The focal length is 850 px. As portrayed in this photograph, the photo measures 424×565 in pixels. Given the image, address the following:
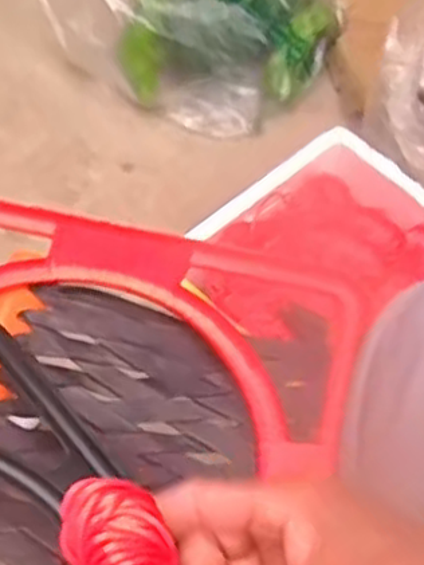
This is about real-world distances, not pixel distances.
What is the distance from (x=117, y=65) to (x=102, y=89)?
4.4cm

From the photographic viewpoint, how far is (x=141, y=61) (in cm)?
103.6

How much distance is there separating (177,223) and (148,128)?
11.7 centimetres

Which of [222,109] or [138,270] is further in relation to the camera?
[222,109]

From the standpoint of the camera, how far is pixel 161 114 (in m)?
1.077

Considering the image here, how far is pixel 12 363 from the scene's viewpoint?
468 mm

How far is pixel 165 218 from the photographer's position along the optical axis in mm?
1046

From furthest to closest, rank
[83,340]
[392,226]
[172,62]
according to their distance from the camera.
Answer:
1. [172,62]
2. [392,226]
3. [83,340]

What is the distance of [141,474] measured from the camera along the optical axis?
49.0cm

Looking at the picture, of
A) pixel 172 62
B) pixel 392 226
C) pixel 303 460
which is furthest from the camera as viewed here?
pixel 172 62

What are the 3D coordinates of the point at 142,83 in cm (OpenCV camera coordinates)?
(-8.3, -23.3, 105.3)

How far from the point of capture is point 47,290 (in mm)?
551

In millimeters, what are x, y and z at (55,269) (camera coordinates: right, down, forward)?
(-101, -8, 552)

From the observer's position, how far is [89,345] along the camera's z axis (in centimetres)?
53.9

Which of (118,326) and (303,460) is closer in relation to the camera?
(303,460)

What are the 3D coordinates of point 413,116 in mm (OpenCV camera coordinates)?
(181, -147, 810)

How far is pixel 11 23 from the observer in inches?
45.09

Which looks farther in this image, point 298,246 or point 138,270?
point 298,246

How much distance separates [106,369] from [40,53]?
2.270 ft

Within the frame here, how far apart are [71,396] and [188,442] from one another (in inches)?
3.03

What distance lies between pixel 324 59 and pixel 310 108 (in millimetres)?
58

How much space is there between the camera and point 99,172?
102.0 centimetres

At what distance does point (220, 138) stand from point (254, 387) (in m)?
0.599
